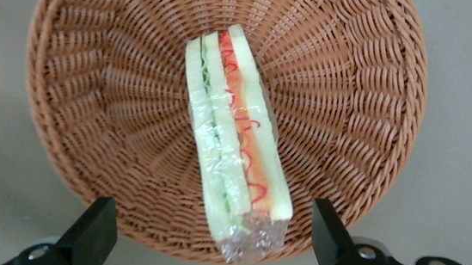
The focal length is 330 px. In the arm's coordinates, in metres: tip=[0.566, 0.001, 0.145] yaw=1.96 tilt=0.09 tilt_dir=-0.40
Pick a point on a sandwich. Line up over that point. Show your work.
Sandwich: pixel (234, 143)
Where the gripper would land: (224, 172)
Offset right in the image ~ 0.004 m
Offset up in the image ~ 0.013 m
Image right, in the arm's axes = (cos(yaw), sin(yaw)) = (cos(1.96), sin(1.96)) = (-0.379, 0.925)
Image up, in the arm's axes = (-sin(yaw), cos(yaw)) = (-0.925, -0.379)
Move = offset right * image right + offset up * image up = 0.004 * (-0.379, 0.925) + 0.013 * (-0.925, -0.379) = (-0.014, -0.001) m
Goal = tip + move = (0.566, 0.001) + (-0.014, -0.001) = (0.552, 0.000) m
Length of the move = sqrt((-0.014)**2 + (-0.001)**2) = 0.014 m
Already lined up (within 0.02 m)? 0.014 < 0.02, so yes
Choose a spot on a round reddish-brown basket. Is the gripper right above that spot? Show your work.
Round reddish-brown basket: pixel (119, 57)
Where the gripper would land: (224, 172)
Offset right in the image ~ -0.099 m
Offset up in the image ~ 0.057 m
Image right, in the arm's axes = (cos(yaw), sin(yaw)) = (cos(1.96), sin(1.96)) = (-0.379, 0.925)
Image up, in the arm's axes = (-sin(yaw), cos(yaw)) = (-0.925, -0.379)
Move = offset right * image right + offset up * image up = -0.099 * (-0.379, 0.925) + 0.057 * (-0.925, -0.379) = (-0.015, -0.113) m
Goal = tip + move = (0.566, 0.001) + (-0.015, -0.113) = (0.551, -0.112) m
Length of the move = sqrt((-0.015)**2 + (-0.113)**2) = 0.114 m
Lined up (within 0.02 m)? 0.114 >= 0.02, so no
